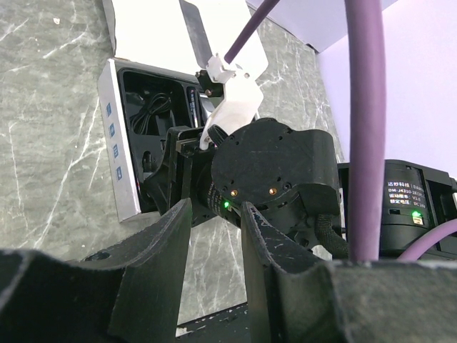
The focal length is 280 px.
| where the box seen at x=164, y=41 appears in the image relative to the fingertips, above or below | above |
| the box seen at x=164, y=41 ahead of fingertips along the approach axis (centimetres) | 35.1 |
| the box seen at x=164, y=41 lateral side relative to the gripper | left |
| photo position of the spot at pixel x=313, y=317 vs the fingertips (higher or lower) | lower |
